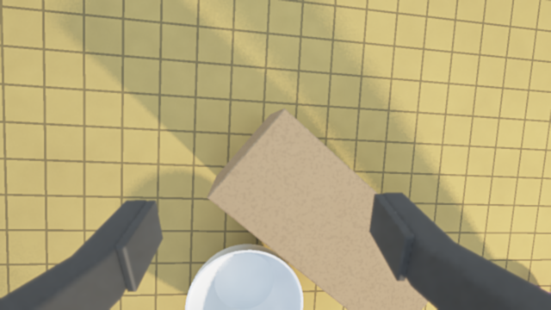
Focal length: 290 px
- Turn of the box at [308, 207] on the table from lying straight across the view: 41°
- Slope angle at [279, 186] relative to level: 0°
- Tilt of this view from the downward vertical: 9°
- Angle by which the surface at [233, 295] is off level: 0°
